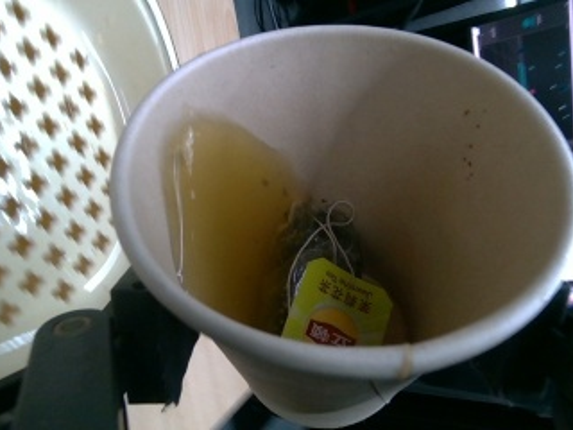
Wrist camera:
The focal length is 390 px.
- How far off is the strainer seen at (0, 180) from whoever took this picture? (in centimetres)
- 12.1 cm
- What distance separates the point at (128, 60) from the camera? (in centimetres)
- 15.4 cm
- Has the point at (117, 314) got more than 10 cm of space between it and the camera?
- no
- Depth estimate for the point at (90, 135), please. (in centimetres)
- 14.8 cm
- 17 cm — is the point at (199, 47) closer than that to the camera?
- no
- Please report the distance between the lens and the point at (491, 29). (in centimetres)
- 161.4 cm
